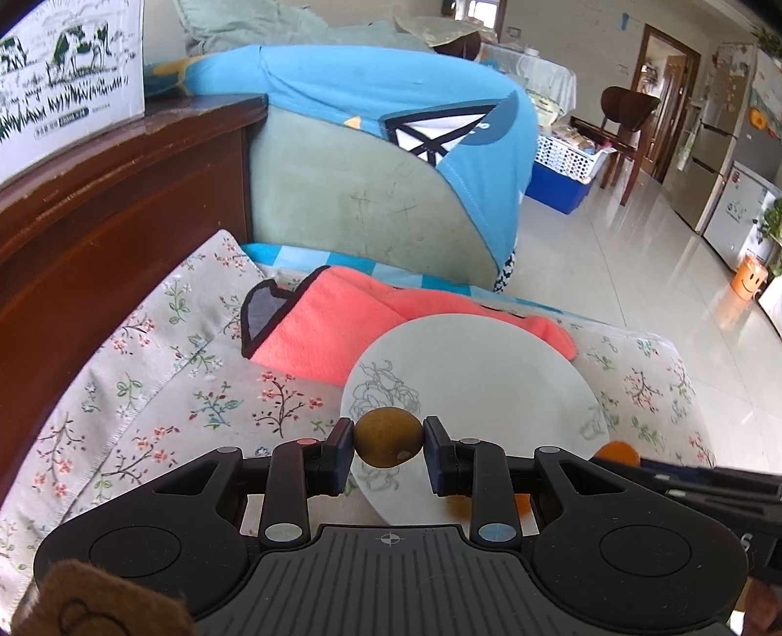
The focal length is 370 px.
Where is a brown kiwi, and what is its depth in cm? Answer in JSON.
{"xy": [388, 437], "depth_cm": 13.8}
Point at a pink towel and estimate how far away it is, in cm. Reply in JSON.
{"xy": [342, 329], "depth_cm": 28.5}
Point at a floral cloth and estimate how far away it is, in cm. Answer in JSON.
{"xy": [162, 372], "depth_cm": 25.4}
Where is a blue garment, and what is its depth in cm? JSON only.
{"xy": [391, 122], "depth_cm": 31.4}
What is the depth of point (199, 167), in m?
0.289
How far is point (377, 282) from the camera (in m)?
0.353
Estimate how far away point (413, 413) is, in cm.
25.2
